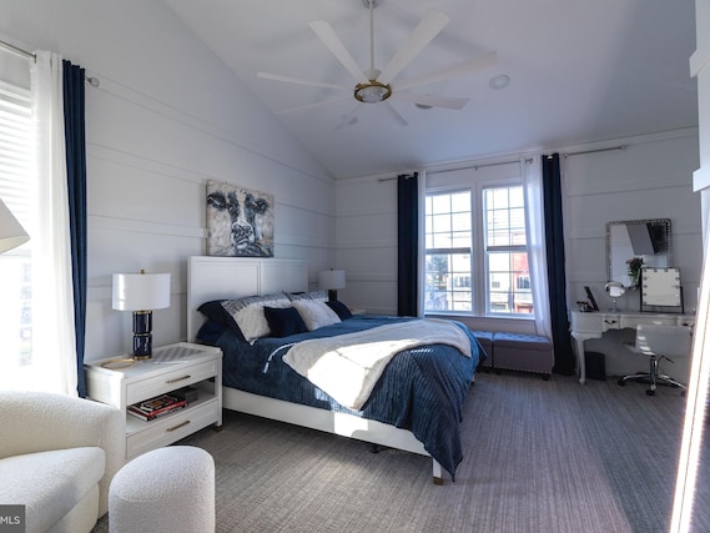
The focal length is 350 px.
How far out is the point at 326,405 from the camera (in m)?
2.46

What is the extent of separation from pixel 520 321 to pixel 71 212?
4.76 m

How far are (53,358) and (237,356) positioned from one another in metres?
1.18

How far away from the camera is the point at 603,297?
4308 mm

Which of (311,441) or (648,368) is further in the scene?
(648,368)

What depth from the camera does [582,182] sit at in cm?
439

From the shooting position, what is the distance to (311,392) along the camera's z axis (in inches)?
98.3

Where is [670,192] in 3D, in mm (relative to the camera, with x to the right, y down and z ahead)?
(3478, -813, 4072)

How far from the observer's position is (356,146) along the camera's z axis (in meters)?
4.80

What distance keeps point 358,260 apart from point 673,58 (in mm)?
3938

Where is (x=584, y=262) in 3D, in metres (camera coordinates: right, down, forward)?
(2.75, -0.04, 4.39)

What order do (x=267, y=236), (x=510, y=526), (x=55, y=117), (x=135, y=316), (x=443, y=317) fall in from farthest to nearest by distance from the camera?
(x=443, y=317) → (x=267, y=236) → (x=135, y=316) → (x=55, y=117) → (x=510, y=526)

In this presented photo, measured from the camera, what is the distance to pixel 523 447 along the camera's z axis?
101 inches

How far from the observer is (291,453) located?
2.44 m

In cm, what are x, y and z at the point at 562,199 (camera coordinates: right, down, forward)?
(249, -81, 438)

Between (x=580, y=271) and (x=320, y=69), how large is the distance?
3.79 metres

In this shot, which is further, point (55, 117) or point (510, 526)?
point (55, 117)

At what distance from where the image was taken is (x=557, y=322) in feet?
14.2

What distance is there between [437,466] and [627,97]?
390 cm

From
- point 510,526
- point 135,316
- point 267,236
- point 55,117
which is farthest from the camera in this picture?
point 267,236

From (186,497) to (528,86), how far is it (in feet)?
13.8

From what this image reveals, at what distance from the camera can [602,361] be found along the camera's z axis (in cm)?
407

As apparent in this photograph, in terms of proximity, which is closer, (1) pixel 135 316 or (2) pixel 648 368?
(1) pixel 135 316
